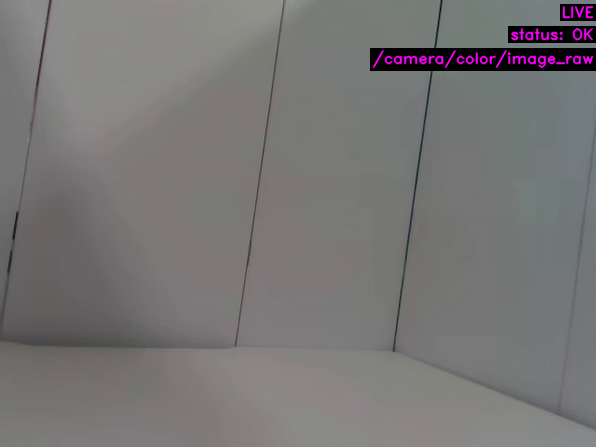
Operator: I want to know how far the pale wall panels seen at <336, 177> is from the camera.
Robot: 115.3 cm
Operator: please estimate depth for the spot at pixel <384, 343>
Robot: 123.8 cm
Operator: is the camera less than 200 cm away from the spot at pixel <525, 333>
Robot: yes
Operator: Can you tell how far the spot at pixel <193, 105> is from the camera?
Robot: 99.9 cm
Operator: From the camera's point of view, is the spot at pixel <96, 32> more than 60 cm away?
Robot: yes
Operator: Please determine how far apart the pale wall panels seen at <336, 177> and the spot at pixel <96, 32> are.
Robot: 51.3 cm
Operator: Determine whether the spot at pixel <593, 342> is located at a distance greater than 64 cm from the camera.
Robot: yes
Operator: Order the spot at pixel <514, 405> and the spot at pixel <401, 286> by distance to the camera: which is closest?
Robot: the spot at pixel <514, 405>
